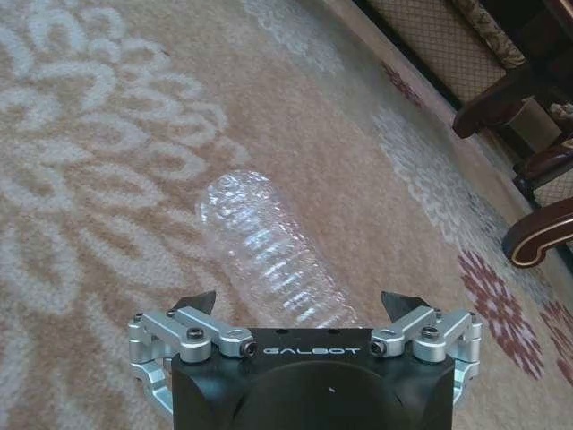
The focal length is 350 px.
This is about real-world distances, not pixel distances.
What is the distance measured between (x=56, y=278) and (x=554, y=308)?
962 mm

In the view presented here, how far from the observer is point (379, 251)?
0.412 metres

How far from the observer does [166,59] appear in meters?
0.354

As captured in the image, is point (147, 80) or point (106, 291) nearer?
point (106, 291)

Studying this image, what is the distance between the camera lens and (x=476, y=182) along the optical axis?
3.329 ft

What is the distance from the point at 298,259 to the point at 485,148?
163.0 centimetres

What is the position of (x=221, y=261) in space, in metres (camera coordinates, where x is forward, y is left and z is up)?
(0.255, 0.044, -0.032)

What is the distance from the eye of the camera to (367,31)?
131.2cm

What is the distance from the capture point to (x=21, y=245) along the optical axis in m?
0.178

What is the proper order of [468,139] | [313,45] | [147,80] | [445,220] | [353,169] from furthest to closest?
[468,139] > [313,45] > [445,220] > [353,169] > [147,80]

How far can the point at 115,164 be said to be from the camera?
0.243 metres

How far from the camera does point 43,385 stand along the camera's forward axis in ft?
0.501

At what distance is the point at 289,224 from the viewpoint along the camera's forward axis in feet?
1.083

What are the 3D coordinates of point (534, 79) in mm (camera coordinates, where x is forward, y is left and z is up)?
(1157, -843, 460)

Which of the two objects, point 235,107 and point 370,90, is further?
point 370,90

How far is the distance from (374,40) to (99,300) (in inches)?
53.82

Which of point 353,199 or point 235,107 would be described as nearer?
point 235,107

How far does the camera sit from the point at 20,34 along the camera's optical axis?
9.94 inches

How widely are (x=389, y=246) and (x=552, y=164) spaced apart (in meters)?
1.476

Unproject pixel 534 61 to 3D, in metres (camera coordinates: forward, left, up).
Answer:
(1.126, -0.820, 0.506)

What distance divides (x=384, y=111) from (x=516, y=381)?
57.3cm

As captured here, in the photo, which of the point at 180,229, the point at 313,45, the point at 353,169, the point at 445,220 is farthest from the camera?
the point at 313,45

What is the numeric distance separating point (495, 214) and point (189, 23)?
891 millimetres
